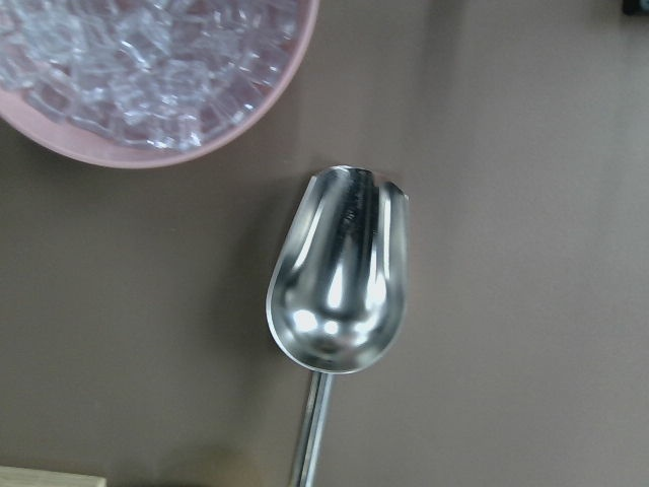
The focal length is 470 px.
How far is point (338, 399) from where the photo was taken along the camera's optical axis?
16.58 inches

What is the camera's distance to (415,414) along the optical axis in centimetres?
42.6

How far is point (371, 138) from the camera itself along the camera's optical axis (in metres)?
0.384

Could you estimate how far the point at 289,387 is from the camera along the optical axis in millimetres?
422

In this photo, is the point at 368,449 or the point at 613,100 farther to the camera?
the point at 368,449

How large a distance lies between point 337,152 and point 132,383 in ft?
0.898

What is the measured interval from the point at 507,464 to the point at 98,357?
38.5cm

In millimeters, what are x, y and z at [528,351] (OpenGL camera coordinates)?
(179, -97, -415)

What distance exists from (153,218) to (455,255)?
0.257 m

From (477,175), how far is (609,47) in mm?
148

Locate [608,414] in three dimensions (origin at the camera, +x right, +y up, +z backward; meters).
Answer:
(0.258, -0.157, -0.426)

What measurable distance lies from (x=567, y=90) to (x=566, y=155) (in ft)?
0.171

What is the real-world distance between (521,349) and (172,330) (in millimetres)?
308

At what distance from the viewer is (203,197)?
39.0 centimetres

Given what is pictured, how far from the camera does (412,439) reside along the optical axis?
431 mm

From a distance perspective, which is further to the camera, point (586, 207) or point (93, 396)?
point (93, 396)

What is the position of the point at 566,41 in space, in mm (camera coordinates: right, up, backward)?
(194, 162, -377)

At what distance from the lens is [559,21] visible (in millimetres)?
376

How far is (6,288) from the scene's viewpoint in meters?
0.395

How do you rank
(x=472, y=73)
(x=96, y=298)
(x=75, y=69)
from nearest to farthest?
(x=75, y=69) < (x=472, y=73) < (x=96, y=298)

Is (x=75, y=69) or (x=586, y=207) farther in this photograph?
(x=586, y=207)

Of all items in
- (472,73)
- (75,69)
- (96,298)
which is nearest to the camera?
(75,69)

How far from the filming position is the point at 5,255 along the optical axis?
1.279 ft
